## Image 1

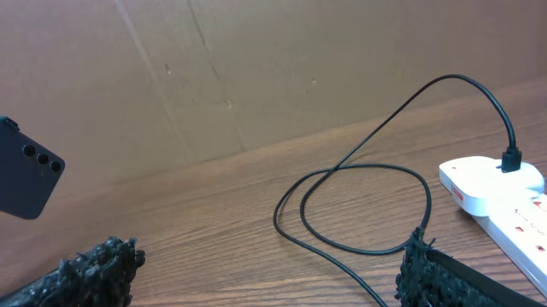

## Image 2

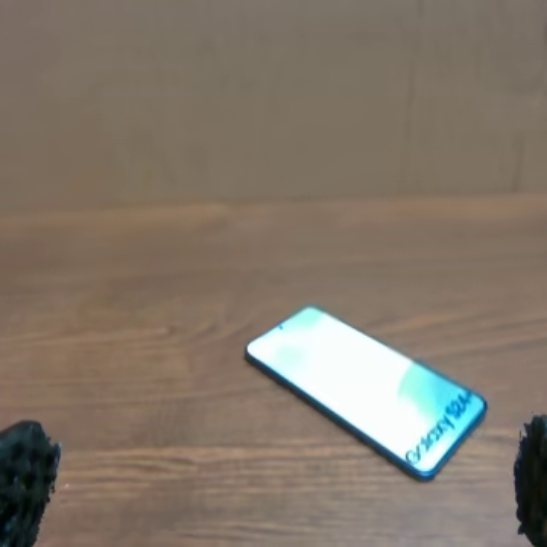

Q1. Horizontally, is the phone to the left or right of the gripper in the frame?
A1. right

